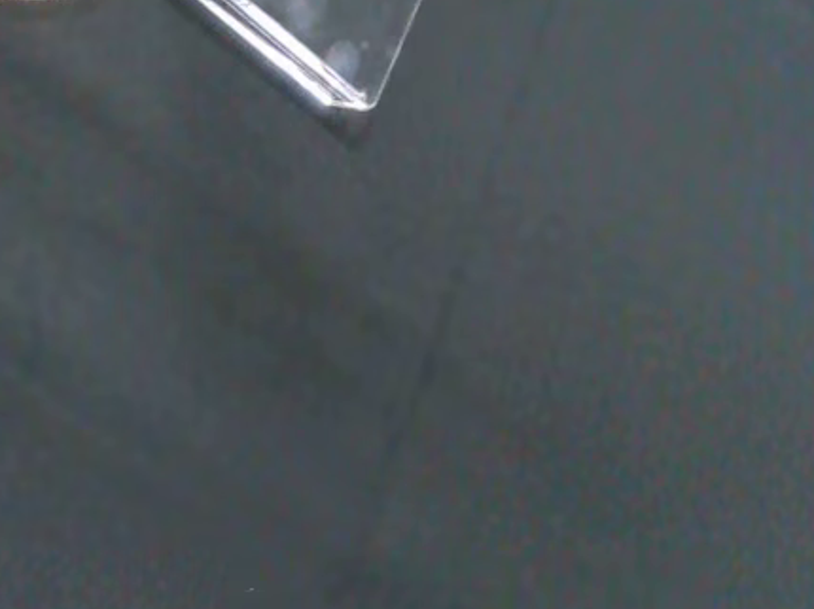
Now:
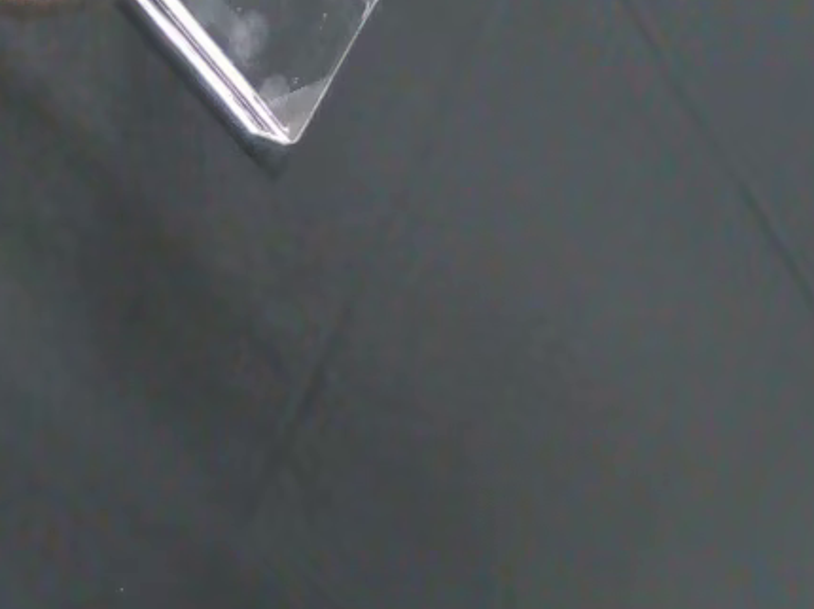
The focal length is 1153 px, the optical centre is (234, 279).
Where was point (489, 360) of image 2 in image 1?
[627, 306]
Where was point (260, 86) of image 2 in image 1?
[326, 55]
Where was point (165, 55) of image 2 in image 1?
[221, 39]
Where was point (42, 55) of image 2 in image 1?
[92, 57]
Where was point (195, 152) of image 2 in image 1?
[267, 131]
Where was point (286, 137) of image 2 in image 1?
[364, 103]
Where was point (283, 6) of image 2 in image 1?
out of view
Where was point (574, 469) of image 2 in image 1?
[745, 412]
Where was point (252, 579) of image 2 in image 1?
[393, 564]
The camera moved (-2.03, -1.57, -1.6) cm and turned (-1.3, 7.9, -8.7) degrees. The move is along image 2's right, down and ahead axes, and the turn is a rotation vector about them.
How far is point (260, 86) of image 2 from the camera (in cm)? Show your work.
Same point in image 1: (326, 55)
Lens distortion: small
Without the rotation = (326, 55) rotated by (1.3, -7.9, 8.7) degrees = (202, 33)
Shift in x = 202 − 260 = -58 px
Pixels from centre = 202 − 234 = -32 px
Depth = (focal length × move right − pixels from centre × move ahead) ÷ shift = (1153 × (-2.03) − (-32) × (-1.6)) ÷ (-58) = (-2340.59 − 51.2) ÷ (-58) = -2391.79 ÷ (-58) = 41.2 cm
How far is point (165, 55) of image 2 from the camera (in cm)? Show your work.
Same point in image 1: (221, 39)
Lens distortion: small
Without the rotation = (221, 39) rotated by (1.3, -7.9, 8.7) degrees = (100, -2)
Shift in x = 100 − 165 = -65 px
Pixels from centre = 100 − 234 = -134 px
Depth = (focal length × move right − pixels from centre × move ahead) ÷ shift = (1153 × (-2.03) − (-134) × (-1.6)) ÷ (-65) = (-2340.59 − 214.4) ÷ (-65) = -2554.99 ÷ (-65) = 39.3 cm
